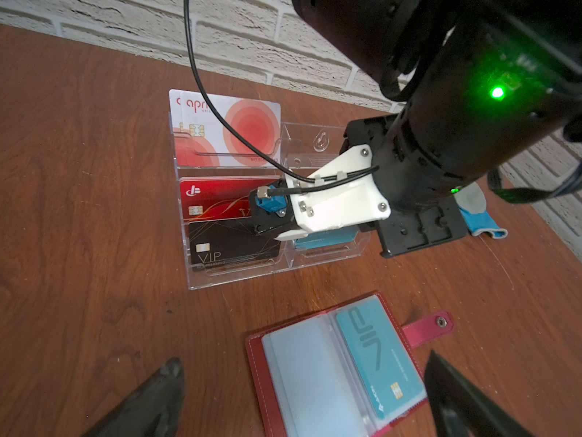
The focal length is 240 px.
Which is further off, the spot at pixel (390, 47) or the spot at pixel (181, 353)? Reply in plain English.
The more distant is the spot at pixel (181, 353).
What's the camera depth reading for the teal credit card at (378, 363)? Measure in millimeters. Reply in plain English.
I'd say 218 mm.
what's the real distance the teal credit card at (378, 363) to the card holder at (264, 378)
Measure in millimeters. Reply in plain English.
I get 106 mm.
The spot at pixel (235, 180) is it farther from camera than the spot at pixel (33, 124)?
no
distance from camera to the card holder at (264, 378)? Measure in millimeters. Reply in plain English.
Roughly 193 mm.
